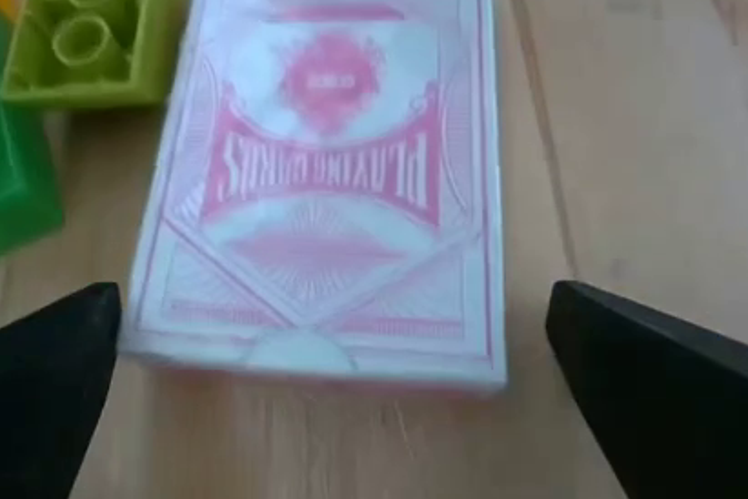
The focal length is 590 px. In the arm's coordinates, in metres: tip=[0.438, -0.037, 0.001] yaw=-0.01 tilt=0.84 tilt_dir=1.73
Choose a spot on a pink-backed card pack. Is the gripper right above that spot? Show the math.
Pink-backed card pack: at (317, 259)
Where the gripper would land: (346, 310)
Gap right in the image ≈ -0.003 m
Gap up in the image ≈ 0.007 m
Image right, in the arm's axes = (cos(yaw), sin(yaw)) = (cos(-0.01), sin(-0.01)) = (1.000, -0.010)
Image up, in the arm's axes = (-sin(yaw), cos(yaw)) = (0.010, 1.000)
Move = gap right × image right + gap up × image up = -0.003 × (1.000, -0.010) + 0.007 × (0.010, 1.000) = (-0.003, 0.007) m
Goal = tip + move = (0.438, -0.037) + (-0.003, 0.007) = (0.435, -0.030) m
Length of the move = √((-0.003)² + 0.007²) = 0.008 m
Lined up (within 0.02 m)? 0.008 < 0.02, so yes
